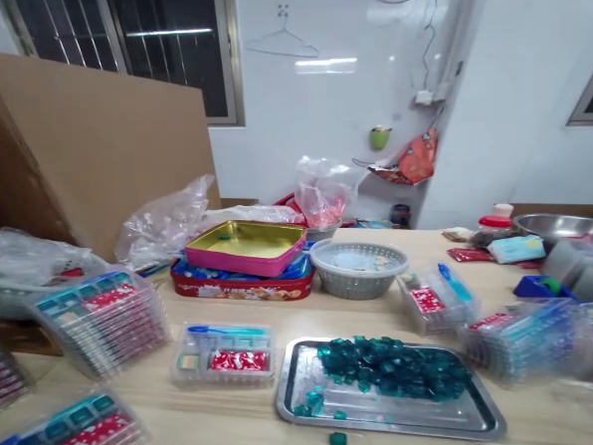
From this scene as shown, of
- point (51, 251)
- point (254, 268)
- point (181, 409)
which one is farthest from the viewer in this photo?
point (254, 268)

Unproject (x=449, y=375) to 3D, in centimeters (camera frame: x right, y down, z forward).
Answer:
(24.3, 31.5, 44.3)

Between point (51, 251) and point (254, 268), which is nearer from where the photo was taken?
point (51, 251)

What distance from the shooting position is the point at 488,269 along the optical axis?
0.900 meters

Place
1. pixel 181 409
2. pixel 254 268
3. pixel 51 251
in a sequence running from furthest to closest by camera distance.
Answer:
pixel 254 268 > pixel 51 251 > pixel 181 409

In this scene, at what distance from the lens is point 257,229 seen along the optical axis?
0.898m

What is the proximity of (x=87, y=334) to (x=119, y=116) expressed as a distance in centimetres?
112.4

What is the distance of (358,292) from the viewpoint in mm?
694

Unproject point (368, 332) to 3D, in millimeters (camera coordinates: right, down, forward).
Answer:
(151, 297, 599)

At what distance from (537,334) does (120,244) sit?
34.10 inches

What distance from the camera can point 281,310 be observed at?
2.260 ft

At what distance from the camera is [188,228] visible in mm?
825

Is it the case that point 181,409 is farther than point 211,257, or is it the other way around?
point 211,257

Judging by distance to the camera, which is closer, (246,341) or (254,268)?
(246,341)

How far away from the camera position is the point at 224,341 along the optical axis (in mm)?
440

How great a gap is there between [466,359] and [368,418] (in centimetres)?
23.3

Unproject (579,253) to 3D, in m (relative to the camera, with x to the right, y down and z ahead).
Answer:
(0.701, 0.106, 0.794)

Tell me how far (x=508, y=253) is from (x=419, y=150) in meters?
1.087

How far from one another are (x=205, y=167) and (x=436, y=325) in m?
1.019

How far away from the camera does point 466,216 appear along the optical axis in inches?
80.52

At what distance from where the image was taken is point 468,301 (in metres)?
0.544

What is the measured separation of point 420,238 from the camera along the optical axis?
1194 millimetres

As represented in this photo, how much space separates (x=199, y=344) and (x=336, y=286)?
364 mm
